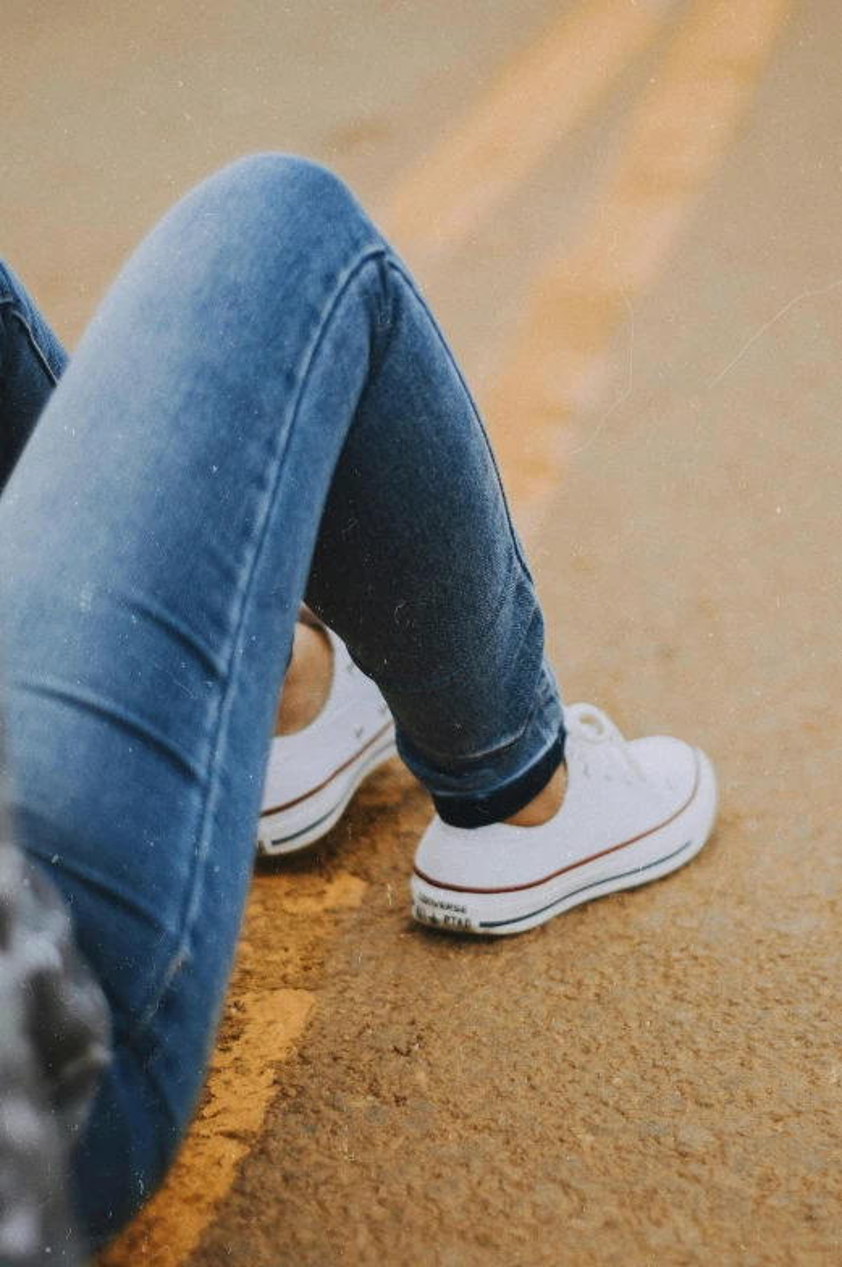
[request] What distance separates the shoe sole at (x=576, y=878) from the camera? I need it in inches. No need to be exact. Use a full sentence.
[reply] From the viewpoint of this photo, the shoe sole at (x=576, y=878) is 56 in away.
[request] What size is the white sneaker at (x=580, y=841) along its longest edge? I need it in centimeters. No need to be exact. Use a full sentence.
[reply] Lengthwise, the white sneaker at (x=580, y=841) comes in at around 25 cm.
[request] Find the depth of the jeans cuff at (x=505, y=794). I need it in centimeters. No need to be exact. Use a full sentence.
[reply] Along the camera's viewing axis, the jeans cuff at (x=505, y=794) is 138 cm out.
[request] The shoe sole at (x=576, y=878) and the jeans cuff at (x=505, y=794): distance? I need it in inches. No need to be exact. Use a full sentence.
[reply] The Euclidean distance from the shoe sole at (x=576, y=878) to the jeans cuff at (x=505, y=794) measures 4 in.
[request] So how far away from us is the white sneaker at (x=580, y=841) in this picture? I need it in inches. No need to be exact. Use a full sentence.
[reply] Along the camera's viewing axis, the white sneaker at (x=580, y=841) is 56 in out.
